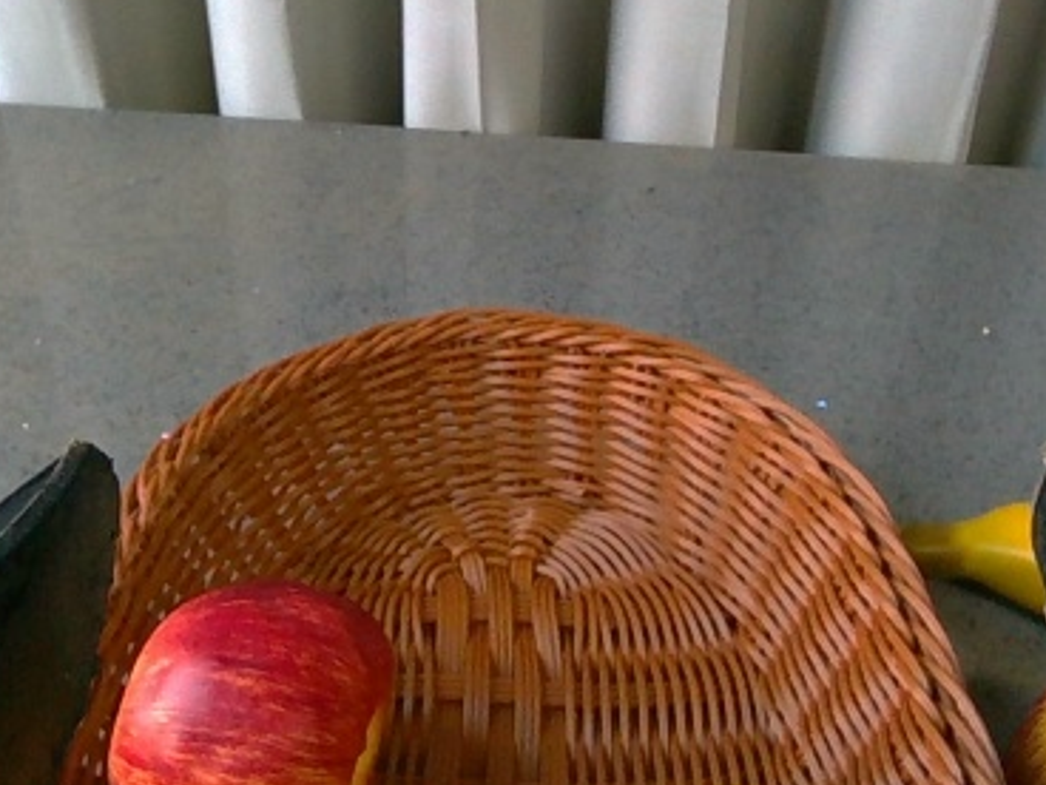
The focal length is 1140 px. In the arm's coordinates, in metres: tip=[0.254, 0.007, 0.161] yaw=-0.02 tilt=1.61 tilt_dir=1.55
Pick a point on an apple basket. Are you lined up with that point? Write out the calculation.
Apple basket: pixel (638, 581)
Spot straight below the gripper: below the picture
Gap right in the picture ≈ 0.057 m
Gap up in the picture ≈ 0.204 m
Picture right, in the arm's axes = (cos(yaw), sin(yaw)) = (cos(-0.02), sin(-0.02)) = (1.000, -0.020)
Picture up, in the arm's axes = (-sin(yaw), cos(yaw)) = (0.020, 1.000)
Move = gap right × picture right + gap up × picture up = 0.057 × (1.000, -0.020) + 0.204 × (0.020, 1.000) = (0.061, 0.203) m
New position = tip + move = (0.254, 0.007) + (0.061, 0.203) = (0.315, 0.210) m
Distance to move = √(0.061² + 0.203²) = 0.212 m
Lined up (within 0.02 m)? 0.212 ≥ 0.02, so no
